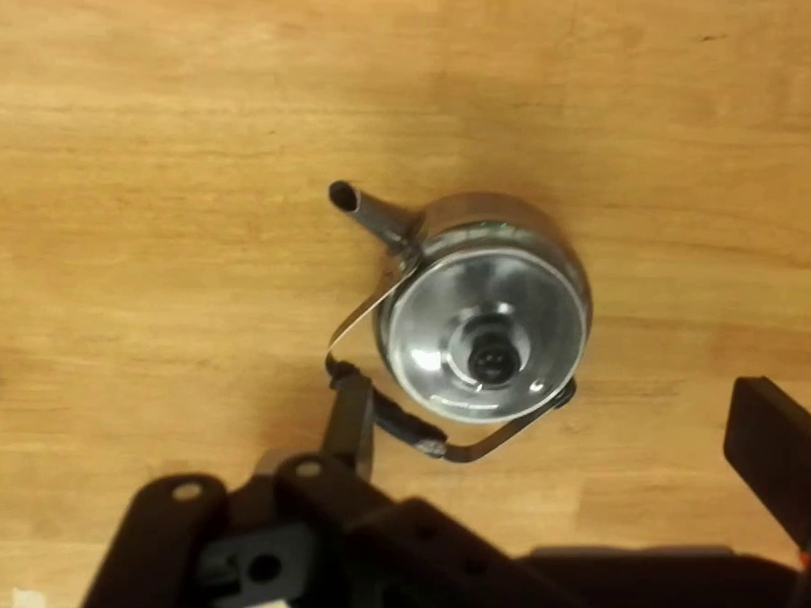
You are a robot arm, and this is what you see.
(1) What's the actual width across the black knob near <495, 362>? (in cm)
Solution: 2.4 centimeters
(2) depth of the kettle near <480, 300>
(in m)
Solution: It's about 0.309 meters away.
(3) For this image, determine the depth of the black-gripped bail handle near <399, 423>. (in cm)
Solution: Approximately 36.5 centimeters.
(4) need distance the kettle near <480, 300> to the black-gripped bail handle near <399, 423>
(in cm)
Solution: roughly 9.5 centimeters
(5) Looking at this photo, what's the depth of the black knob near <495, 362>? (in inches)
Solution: The black knob near <495, 362> sits about 12.3 inches away.
